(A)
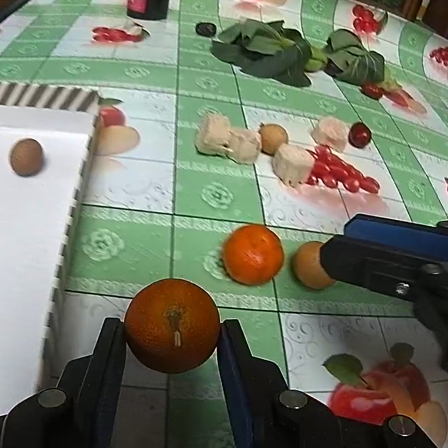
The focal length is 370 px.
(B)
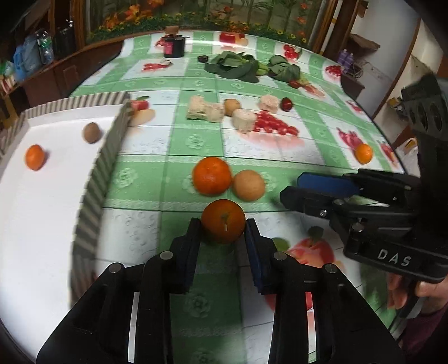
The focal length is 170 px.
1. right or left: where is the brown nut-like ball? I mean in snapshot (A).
Left
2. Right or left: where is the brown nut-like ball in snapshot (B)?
Left
